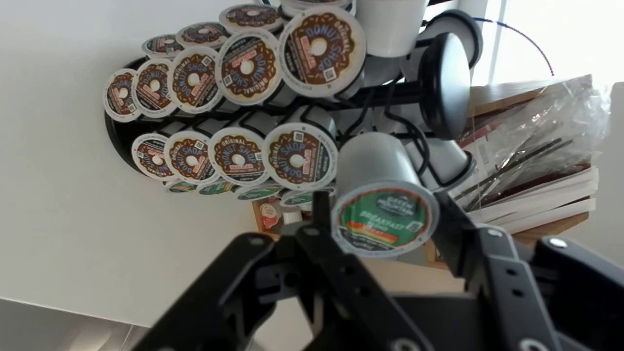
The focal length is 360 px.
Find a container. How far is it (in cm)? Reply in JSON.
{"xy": [386, 208], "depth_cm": 14.5}
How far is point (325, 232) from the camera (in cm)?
12.4
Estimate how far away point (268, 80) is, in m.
0.225
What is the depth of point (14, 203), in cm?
32.0
